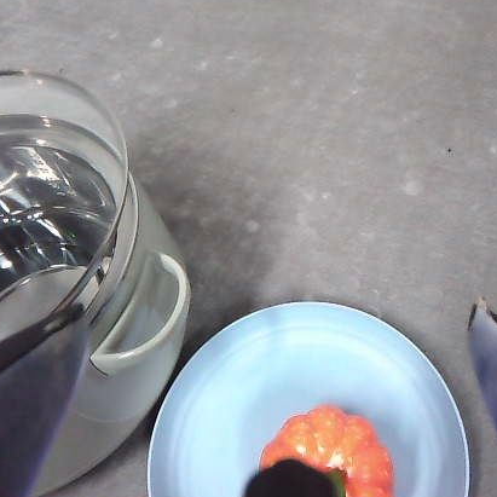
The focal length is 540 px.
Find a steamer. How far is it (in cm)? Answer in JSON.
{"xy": [131, 336], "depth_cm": 31.1}
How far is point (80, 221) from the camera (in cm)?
43.4
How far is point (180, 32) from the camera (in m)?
0.662
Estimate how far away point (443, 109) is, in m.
0.530
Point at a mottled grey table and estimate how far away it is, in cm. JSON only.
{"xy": [368, 108], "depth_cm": 54.5}
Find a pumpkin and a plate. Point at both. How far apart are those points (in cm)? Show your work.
Pumpkin: at (325, 444), depth ≈ 31.0 cm
Plate: at (248, 397), depth ≈ 38.8 cm
Difference in the image plane ≈ 4.8 cm
Depth difference = 38.8 − 31.0 = 7.8 cm
Total distance = √(difference in the image plane² + depth difference²) = √(4.8² + 7.8²) = 9.2 cm
